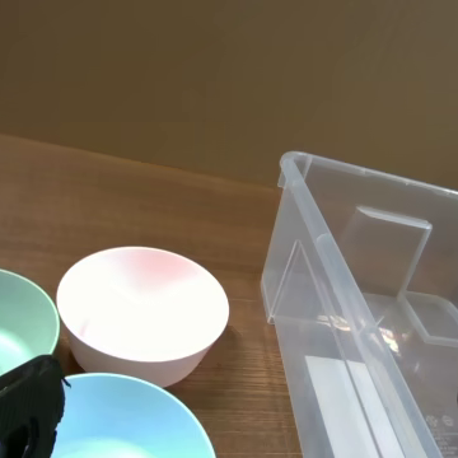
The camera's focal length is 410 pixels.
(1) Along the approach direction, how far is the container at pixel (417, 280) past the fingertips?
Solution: Looks like 33.8 cm.
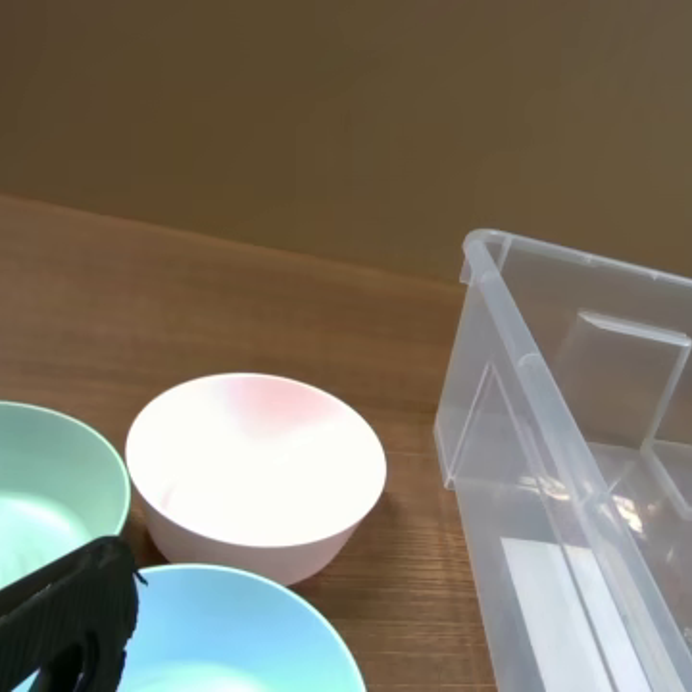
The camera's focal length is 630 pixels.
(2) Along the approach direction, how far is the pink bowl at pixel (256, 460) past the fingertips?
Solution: Looks like 21.0 cm.
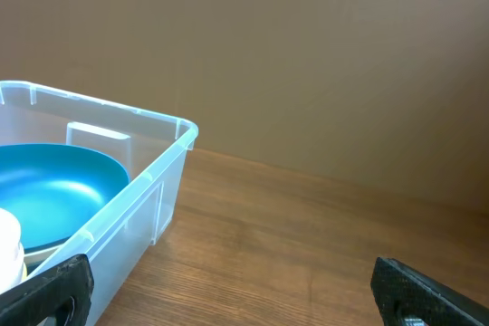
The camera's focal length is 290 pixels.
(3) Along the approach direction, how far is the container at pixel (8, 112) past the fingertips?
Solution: Looks like 30.8 cm.
